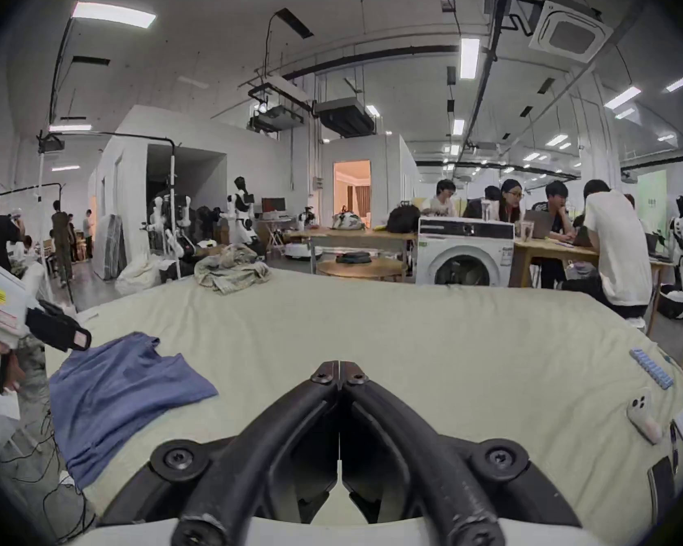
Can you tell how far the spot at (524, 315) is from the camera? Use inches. approximately 23.5 inches
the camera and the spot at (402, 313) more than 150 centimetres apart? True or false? false
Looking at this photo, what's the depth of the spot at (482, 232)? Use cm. approximately 114.8 centimetres
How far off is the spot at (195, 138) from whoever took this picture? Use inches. approximately 141.0 inches
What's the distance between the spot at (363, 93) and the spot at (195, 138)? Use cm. approximately 548.4 centimetres
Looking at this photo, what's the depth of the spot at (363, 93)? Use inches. approximately 238.7 inches
